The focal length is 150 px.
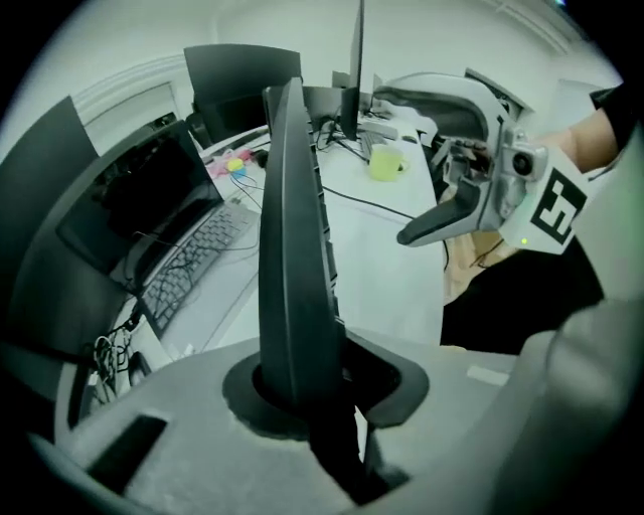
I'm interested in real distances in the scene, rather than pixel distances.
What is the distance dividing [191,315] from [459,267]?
1887 millimetres

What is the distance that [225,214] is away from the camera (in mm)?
312

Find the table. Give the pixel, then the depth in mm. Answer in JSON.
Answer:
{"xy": [393, 271], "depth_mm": 260}

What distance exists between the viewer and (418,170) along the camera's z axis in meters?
0.530

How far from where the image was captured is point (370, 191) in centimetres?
40.5

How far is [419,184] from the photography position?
0.460 metres

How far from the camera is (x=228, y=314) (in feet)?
0.669

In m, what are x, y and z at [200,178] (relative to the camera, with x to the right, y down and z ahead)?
(-0.274, -0.173, 0.265)

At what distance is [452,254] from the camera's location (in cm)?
129.2

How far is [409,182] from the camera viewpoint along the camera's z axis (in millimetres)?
459

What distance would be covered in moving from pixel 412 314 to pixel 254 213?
1.208ft

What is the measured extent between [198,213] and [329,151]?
0.535 meters

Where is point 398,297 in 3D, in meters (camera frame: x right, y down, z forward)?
(0.126, 0.070, 0.232)

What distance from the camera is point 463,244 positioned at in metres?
1.371

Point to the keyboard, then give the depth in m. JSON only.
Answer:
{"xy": [202, 260], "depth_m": 0.245}

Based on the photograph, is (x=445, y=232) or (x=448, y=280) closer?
(x=445, y=232)

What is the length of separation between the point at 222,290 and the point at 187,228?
0.641 feet

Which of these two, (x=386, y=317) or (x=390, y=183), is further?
(x=390, y=183)

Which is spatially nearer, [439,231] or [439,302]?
[439,231]
